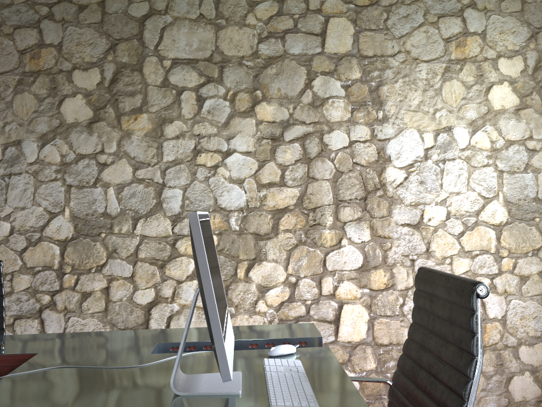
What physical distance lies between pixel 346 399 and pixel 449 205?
2093mm

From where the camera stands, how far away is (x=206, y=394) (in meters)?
1.52

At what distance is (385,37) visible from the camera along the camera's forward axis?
331 centimetres

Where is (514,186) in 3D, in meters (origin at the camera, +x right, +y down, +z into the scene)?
(1.42, -0.10, 3.33)

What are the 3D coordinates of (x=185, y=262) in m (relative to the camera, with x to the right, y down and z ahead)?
(-0.49, 0.34, 3.22)

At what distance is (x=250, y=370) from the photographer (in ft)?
5.72

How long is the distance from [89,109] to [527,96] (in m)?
2.57

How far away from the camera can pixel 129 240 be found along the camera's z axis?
10.5 ft

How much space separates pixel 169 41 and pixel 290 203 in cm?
118

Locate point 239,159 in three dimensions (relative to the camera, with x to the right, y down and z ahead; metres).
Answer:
(-0.18, -0.25, 3.24)

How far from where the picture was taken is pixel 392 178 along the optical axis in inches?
130

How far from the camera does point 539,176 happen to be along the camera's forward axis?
334 centimetres

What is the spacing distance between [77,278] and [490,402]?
7.99 ft

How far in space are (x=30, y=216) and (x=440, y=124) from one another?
243 cm

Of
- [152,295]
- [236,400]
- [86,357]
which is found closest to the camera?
[236,400]

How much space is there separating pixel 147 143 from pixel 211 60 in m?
0.61

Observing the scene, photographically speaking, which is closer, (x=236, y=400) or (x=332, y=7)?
(x=236, y=400)

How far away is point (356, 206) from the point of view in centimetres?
327

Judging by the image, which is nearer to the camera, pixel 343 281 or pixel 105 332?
pixel 105 332

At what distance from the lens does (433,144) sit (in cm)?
331

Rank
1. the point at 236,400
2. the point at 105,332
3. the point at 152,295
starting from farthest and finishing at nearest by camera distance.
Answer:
the point at 152,295 > the point at 105,332 > the point at 236,400

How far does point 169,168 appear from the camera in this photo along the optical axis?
322 centimetres

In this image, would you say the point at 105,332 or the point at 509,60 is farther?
the point at 509,60
